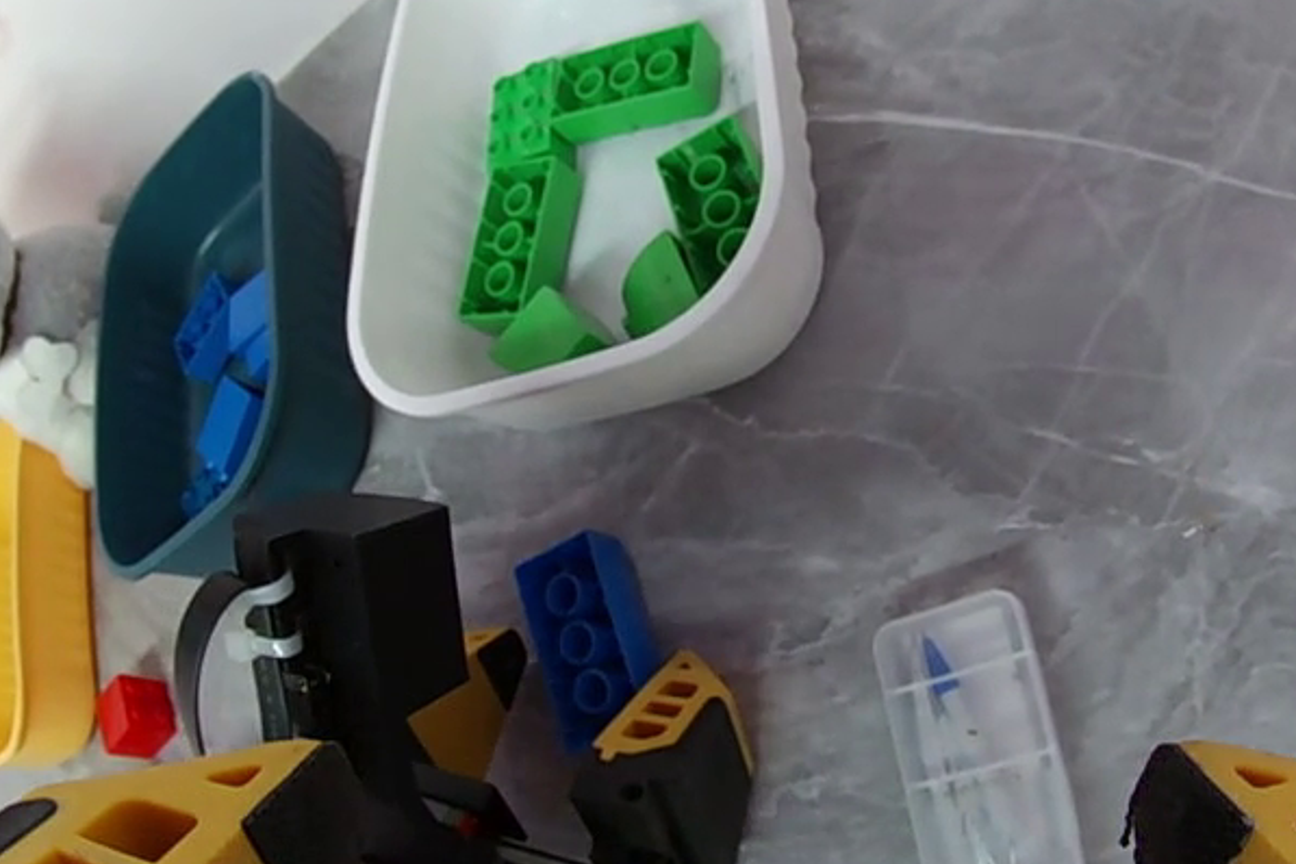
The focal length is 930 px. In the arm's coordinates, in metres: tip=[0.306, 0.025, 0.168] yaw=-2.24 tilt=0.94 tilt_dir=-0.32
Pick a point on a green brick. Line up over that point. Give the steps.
Green brick: at (526, 222)
Spot straight below the gripper: (992, 739)
Offset right in the image ≈ -0.154 m
Offset up in the image ≈ 0.184 m
Image right, in the arm's axes = (cos(yaw), sin(yaw)) = (cos(-2.24), sin(-2.24)) = (-0.620, -0.784)
Image up, in the arm's axes = (-sin(yaw), cos(yaw)) = (0.784, -0.620)
Move = offset right * image right + offset up * image up = -0.154 * (-0.620, -0.784) + 0.184 * (0.784, -0.620) = (0.240, 0.007) m
Goal = tip + move = (0.306, 0.025) + (0.240, 0.007) = (0.546, 0.032) m
Length of the move = sqrt(0.240^2 + 0.007^2) = 0.240 m
Lined up already (within 0.02 m)? 0.240 >= 0.02, so no
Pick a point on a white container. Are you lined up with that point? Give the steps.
White container: at (967, 704)
Spot straight below the gripper: (992, 739)
Offset right in the image ≈ -0.007 m
Offset up in the image ≈ 0.010 m
Image right, in the arm's axes = (cos(yaw), sin(yaw)) = (cos(-2.24), sin(-2.24)) = (-0.620, -0.784)
Image up, in the arm's axes = (-sin(yaw), cos(yaw)) = (0.784, -0.620)
Move = offset right * image right + offset up * image up = -0.007 * (-0.620, -0.784) + 0.010 * (0.784, -0.620) = (0.012, -0.001) m
Goal = tip + move = (0.306, 0.025) + (0.012, -0.001) = (0.318, 0.024) m
Length of the move = sqrt(0.012^2 + (-0.001)^2) = 0.012 m
Lined up (within 0.02 m)? 0.012 < 0.02, so yes
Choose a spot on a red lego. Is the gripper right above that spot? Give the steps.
Red lego: at (133, 713)
Spot straight below the gripper: (992, 739)
Offset right in the image ≈ -0.403 m
Offset up in the image ≈ -0.021 m (measured parallel to the ground, though from here the point appears above the landing spot)
Image right, in the arm's axes = (cos(yaw), sin(yaw)) = (cos(-2.24), sin(-2.24)) = (-0.620, -0.784)
Image up, in the arm's axes = (-sin(yaw), cos(yaw)) = (0.784, -0.620)
Move = offset right * image right + offset up * image up = -0.403 * (-0.620, -0.784) + (-0.021) * (0.784, -0.620) = (0.233, 0.329) m
Goal = tip + move = (0.306, 0.025) + (0.233, 0.329) = (0.539, 0.354) m
Length of the move = sqrt(0.233^2 + 0.329^2) = 0.403 m
Lined up (within 0.02 m)? 0.403 >= 0.02, so no
